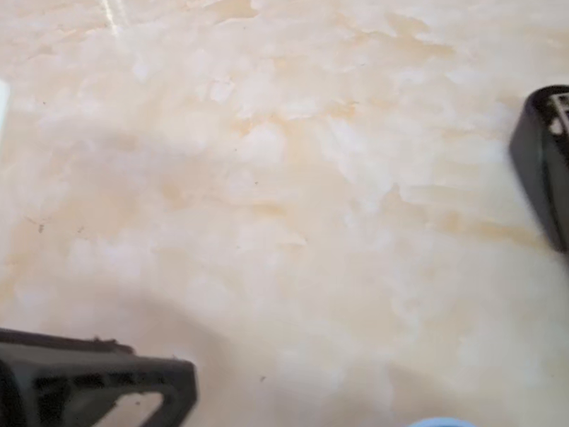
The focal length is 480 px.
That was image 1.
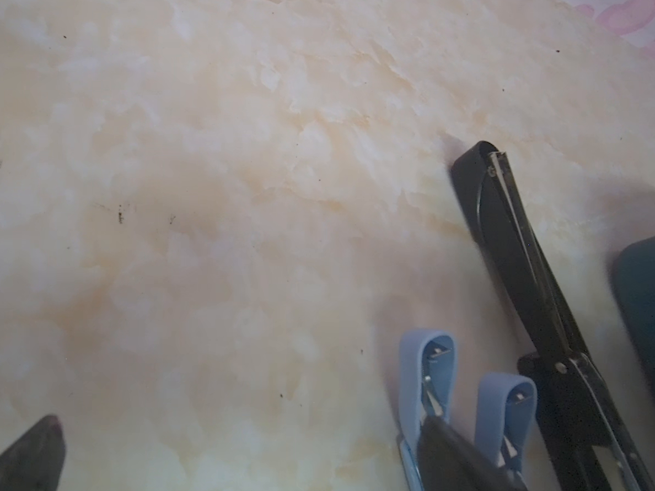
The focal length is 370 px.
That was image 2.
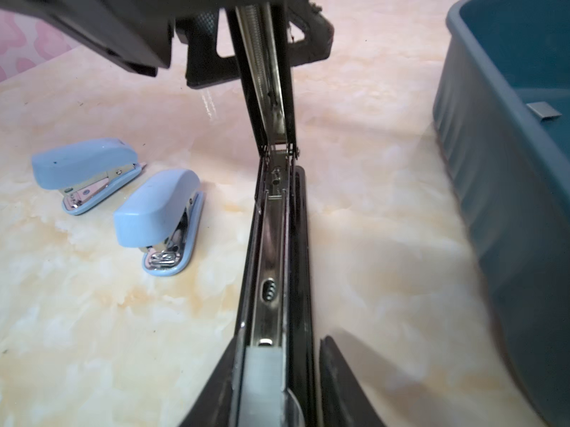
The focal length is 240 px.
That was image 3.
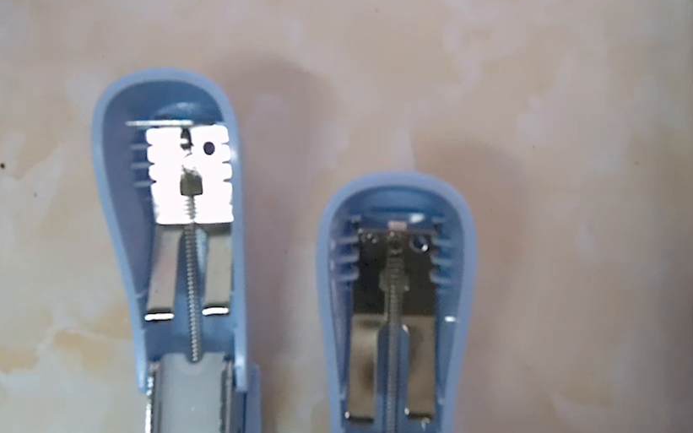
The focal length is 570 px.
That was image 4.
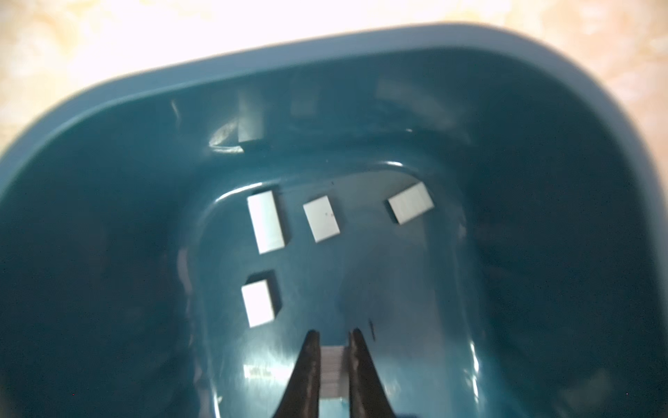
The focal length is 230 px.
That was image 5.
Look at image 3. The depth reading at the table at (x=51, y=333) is 122 millimeters.
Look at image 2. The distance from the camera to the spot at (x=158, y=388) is 160 millimeters.
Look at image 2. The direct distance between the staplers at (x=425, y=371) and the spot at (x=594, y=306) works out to 209 millimeters.
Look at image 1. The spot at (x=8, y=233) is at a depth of 249 millimeters.
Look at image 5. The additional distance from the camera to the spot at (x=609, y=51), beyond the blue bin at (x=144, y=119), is 60 millimeters.
